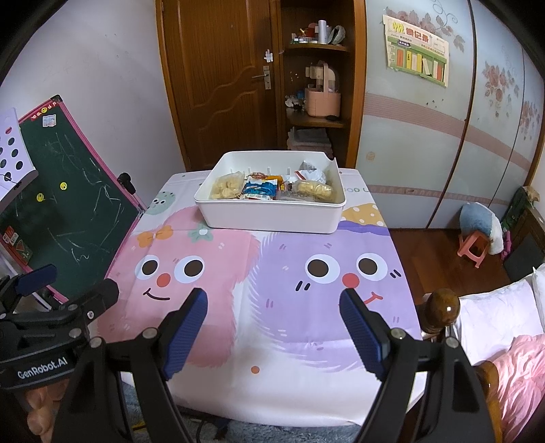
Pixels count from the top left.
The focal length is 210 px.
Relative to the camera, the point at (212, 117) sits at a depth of one hundred forty-three centimetres.
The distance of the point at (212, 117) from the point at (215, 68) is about forty-two centimetres.
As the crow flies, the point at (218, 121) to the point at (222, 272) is one hundred forty-eight centimetres.
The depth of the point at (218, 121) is one hundred forty-five centimetres.
